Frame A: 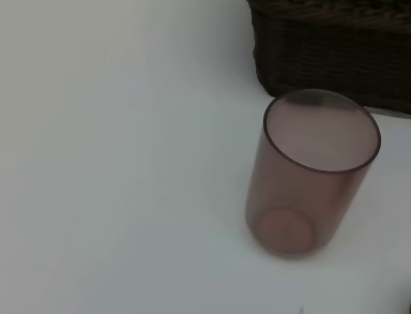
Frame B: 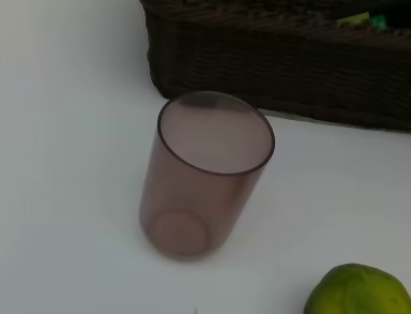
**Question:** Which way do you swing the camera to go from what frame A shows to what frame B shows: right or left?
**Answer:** Right.

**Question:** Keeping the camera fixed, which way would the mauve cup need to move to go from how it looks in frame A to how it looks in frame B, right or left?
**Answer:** Left.

